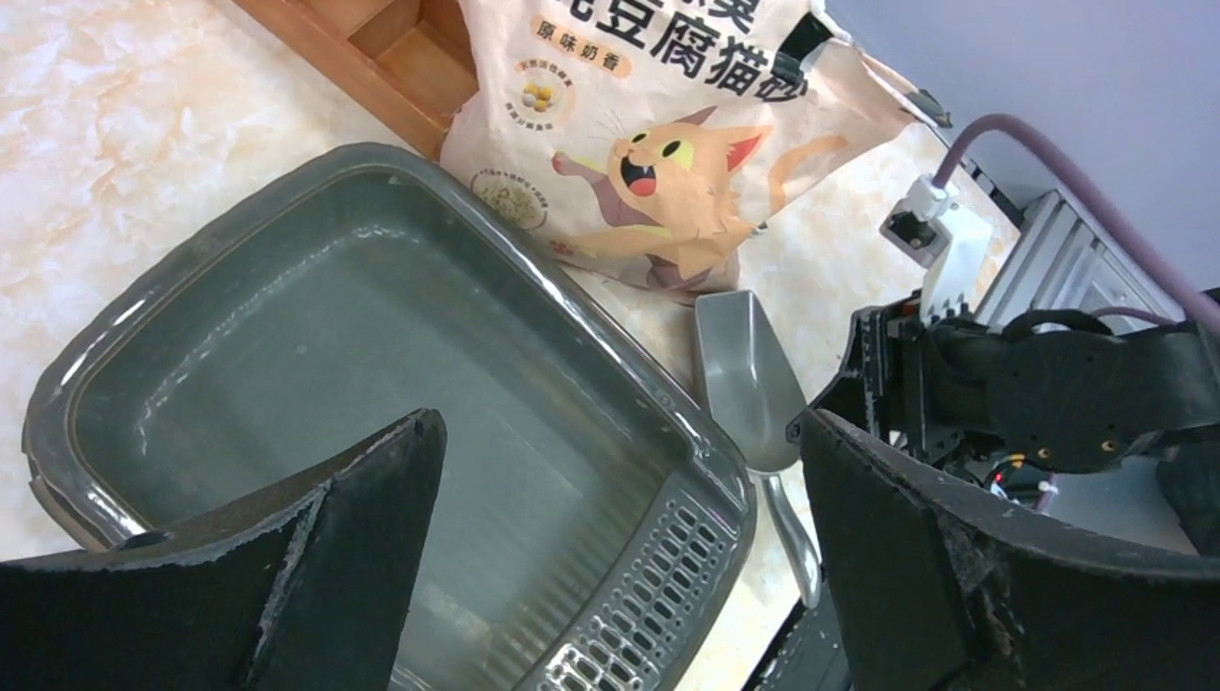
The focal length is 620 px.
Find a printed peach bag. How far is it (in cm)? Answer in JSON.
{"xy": [646, 130], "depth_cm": 34.7}
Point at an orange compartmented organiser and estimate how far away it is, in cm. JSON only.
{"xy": [387, 46], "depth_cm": 45.5}
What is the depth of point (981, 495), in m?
0.092
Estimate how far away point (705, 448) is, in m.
0.373
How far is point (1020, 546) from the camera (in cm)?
7.1
